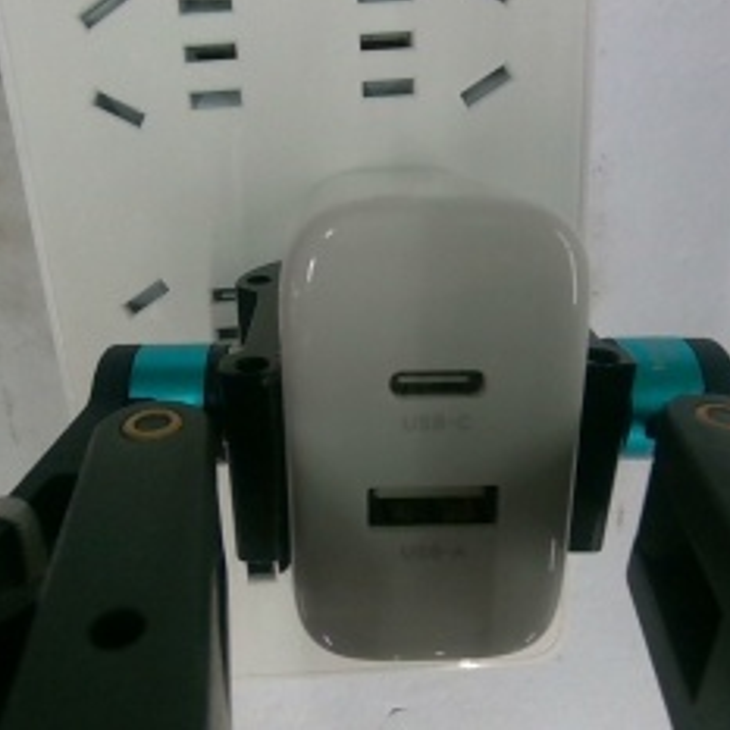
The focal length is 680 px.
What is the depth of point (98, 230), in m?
0.105
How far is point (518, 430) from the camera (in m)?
0.068
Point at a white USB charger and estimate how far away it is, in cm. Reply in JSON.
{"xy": [433, 433], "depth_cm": 6.8}
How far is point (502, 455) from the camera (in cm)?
6.9
